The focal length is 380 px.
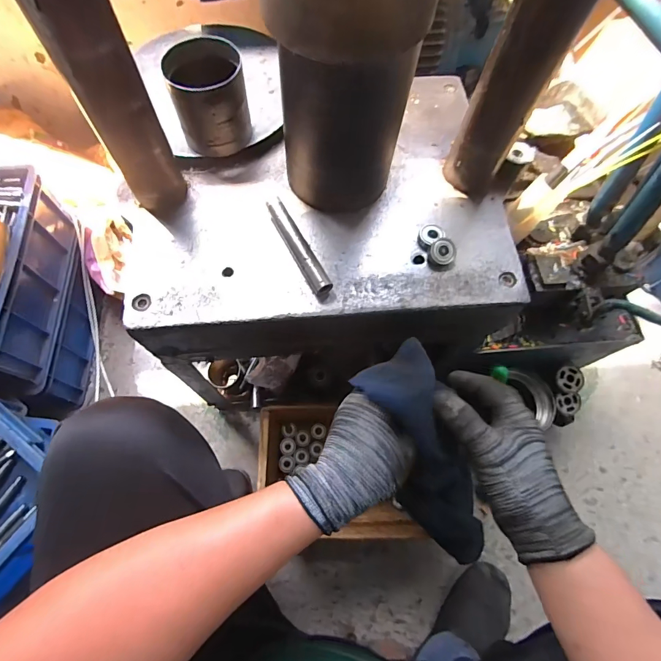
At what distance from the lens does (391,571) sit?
2.378 ft

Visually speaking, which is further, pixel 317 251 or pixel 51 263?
pixel 51 263

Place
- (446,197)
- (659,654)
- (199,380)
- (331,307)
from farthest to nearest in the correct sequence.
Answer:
(199,380), (446,197), (331,307), (659,654)

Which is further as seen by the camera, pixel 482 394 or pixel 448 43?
pixel 448 43

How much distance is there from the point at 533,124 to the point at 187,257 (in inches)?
21.80

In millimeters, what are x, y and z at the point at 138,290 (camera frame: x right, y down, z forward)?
(-219, -45, 422)

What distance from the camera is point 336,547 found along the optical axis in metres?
0.72

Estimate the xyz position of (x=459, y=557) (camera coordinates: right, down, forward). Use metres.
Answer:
(0.186, 0.330, 0.567)

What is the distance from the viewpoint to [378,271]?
17.58 inches

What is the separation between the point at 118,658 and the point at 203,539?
7.9cm

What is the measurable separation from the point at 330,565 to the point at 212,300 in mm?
565

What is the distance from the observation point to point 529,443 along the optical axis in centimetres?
32.0

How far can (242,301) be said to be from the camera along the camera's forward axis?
422 millimetres

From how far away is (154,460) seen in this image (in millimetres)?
328

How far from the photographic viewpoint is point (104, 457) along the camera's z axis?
319mm

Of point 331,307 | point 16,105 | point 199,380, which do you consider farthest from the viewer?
point 16,105

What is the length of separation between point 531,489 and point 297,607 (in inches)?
21.92

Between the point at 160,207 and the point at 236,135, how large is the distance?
0.422ft

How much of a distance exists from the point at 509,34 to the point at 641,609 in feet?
1.54

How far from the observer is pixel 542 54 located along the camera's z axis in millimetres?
349

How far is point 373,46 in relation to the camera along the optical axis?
0.954 ft

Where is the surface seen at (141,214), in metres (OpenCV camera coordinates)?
(-0.233, -0.143, 0.456)
